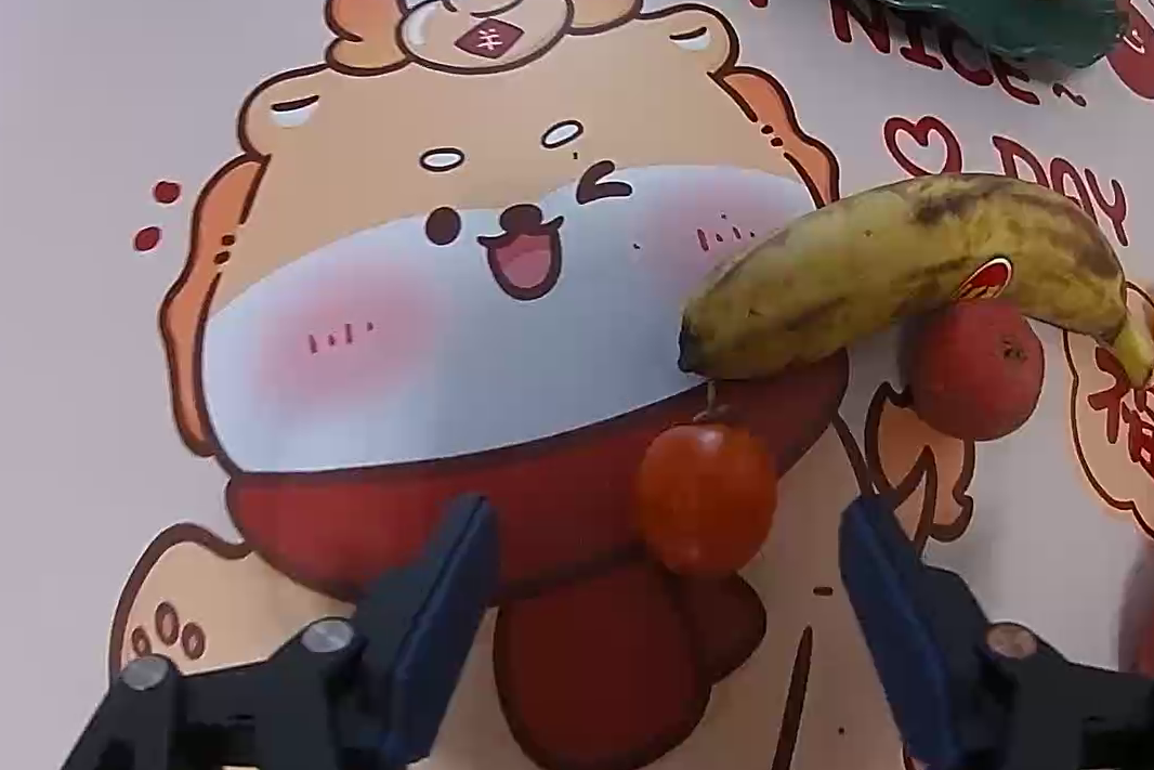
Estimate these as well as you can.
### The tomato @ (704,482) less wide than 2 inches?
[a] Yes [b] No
[a] Yes

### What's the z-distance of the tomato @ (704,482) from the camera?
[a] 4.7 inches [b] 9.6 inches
[a] 4.7 inches

